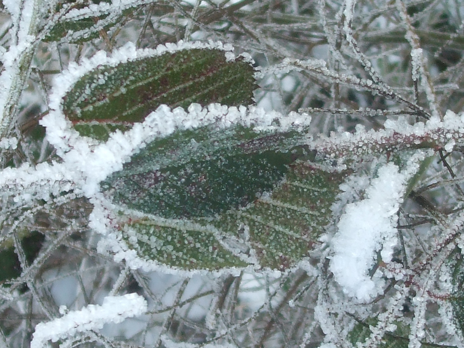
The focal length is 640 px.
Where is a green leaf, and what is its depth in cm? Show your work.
Position in the image: (224, 200)
Edge pixels: (113, 200), (334, 198)
Apparent size = sqrt((334 - 113)^2 + (200 - 198)^2) = 221 px
Physical size: about 3.6 cm
Distance from the camera = focal length * physical size / apparent size = 640 * 3.6 / 221 = 10.4 cm
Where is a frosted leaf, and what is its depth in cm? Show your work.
Position in the image: (233, 230)
Edge pixels: (100, 247), (330, 210)
Apparent size = sqrt((330 - 100)^2 + (247 - 210)^2) = 233 px
Physical size: about 3.9 cm
Distance from the camera = focal length * physical size / apparent size = 640 * 3.9 / 233 = 10.7 cm
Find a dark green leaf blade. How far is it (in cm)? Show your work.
Position in the image: (159, 86)
Edge pixels: (64, 100), (252, 71)
Apparent size = sqrt((252 - 64)^2 + (100 - 71)^2) = 190 px
Physical size: about 3.0 cm
Distance from the camera = focal length * physical size / apparent size = 640 * 3.0 / 190 = 10.1 cm
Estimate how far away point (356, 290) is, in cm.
11.7
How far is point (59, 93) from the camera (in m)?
0.10
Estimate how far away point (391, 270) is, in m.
0.12
